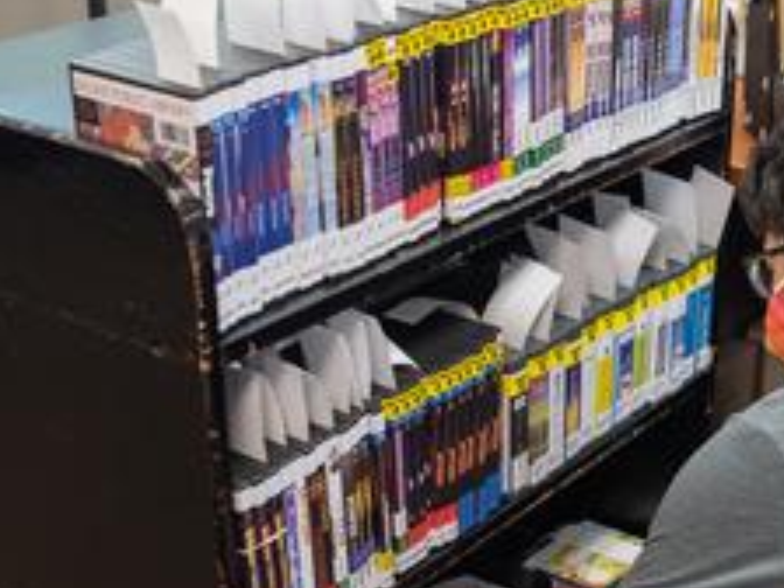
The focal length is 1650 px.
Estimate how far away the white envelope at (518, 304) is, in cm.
196.7
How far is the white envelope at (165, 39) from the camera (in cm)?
145.6
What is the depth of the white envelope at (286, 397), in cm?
163.4
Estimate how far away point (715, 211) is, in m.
2.244
